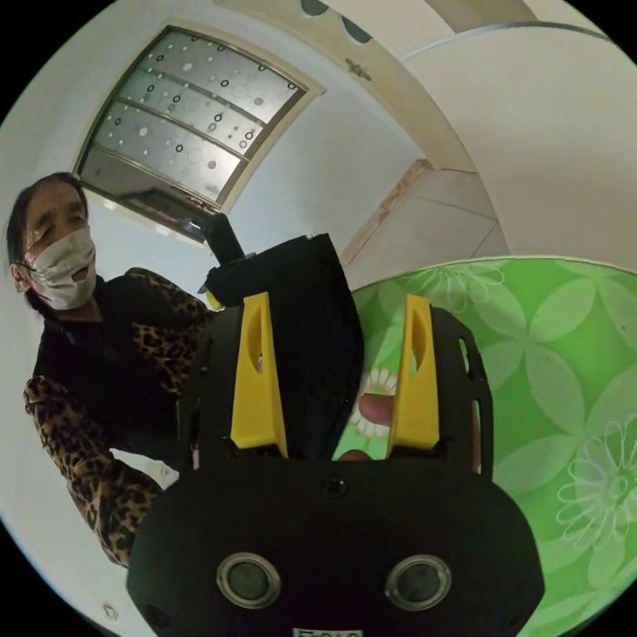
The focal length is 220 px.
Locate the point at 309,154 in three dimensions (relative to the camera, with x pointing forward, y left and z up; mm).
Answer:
(1529, 109, 1352)

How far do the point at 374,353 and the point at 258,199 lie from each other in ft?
5.934

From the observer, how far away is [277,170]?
155.2cm

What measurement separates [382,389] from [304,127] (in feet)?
6.506

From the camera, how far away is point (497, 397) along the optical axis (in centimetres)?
14.7

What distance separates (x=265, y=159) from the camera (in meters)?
1.478

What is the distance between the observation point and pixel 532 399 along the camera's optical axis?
120 mm

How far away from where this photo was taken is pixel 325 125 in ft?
4.582

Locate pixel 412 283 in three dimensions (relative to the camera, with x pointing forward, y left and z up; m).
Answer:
(0.281, -0.128, 0.049)

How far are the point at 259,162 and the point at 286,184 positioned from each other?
29.4 cm

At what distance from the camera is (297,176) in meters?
1.621

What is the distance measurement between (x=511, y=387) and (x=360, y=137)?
2.140 meters

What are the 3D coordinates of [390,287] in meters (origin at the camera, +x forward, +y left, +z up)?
(0.314, -0.107, 0.048)

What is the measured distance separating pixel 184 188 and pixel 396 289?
197.9 cm

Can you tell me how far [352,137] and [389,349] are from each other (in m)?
2.019

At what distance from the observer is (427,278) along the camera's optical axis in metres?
0.261

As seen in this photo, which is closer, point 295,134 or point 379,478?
point 379,478

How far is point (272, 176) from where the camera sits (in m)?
1.572

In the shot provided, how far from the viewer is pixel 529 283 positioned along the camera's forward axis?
14.9 centimetres

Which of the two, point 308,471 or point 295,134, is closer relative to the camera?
point 308,471
